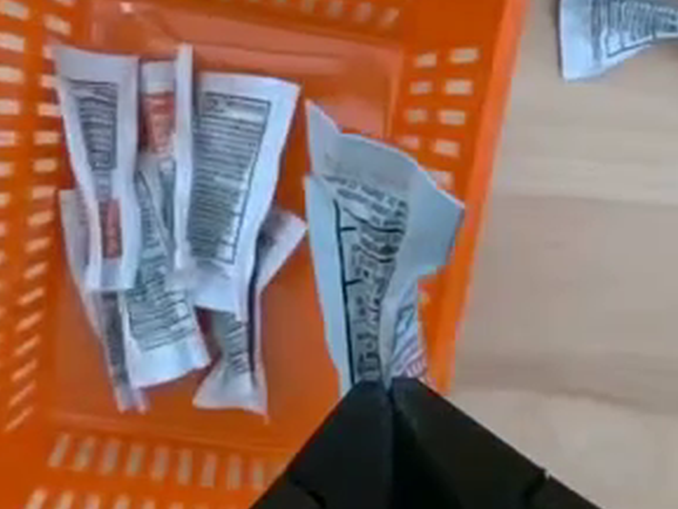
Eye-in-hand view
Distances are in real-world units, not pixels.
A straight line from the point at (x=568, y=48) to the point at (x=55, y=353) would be 16 centimetres long.
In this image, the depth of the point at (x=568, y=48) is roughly 21 centimetres.
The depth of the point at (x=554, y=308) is 23 centimetres.
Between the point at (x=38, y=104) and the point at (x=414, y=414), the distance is 13 centimetres.
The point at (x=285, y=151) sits 20 centimetres from the camera.
